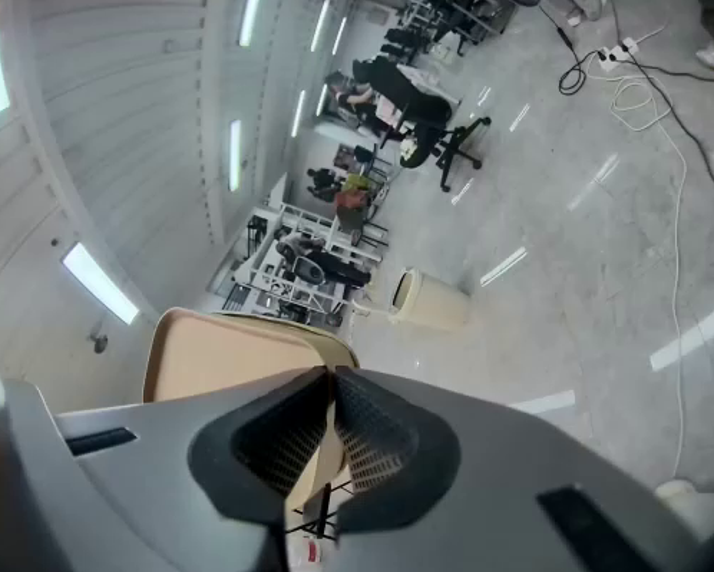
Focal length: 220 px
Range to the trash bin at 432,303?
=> around 108.0 cm
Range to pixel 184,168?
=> around 192.3 cm
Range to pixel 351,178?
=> around 414.1 cm
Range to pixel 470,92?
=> around 149.2 cm
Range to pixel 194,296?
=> around 310.7 cm
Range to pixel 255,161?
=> around 377.1 cm
